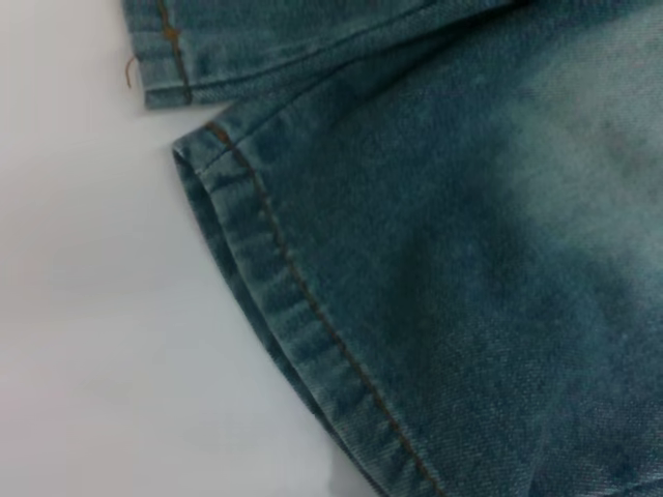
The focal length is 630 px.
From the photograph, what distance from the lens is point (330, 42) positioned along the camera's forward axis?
0.202 m

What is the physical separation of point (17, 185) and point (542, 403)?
0.189 metres

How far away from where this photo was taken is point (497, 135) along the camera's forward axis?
0.679 feet

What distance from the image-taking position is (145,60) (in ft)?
0.686

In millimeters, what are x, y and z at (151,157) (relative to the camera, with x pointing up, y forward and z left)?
(32, 218, 60)

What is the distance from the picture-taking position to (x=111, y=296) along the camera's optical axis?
215 millimetres

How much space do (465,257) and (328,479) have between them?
0.084 meters

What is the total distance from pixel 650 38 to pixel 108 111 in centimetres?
18.3

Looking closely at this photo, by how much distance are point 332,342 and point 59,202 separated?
10.6cm

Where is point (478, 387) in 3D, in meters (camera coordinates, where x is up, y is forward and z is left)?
(-0.042, 0.196, -0.048)

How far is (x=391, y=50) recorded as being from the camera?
0.684 feet

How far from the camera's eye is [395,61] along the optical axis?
0.212 m

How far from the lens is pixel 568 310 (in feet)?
0.645

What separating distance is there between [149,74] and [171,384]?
103mm

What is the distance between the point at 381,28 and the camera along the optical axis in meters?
0.201

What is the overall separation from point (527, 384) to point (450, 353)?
0.025 m

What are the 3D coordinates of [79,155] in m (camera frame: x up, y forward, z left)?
(0.033, 0.221, 0.085)

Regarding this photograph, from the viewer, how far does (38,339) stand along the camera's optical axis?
21.5cm
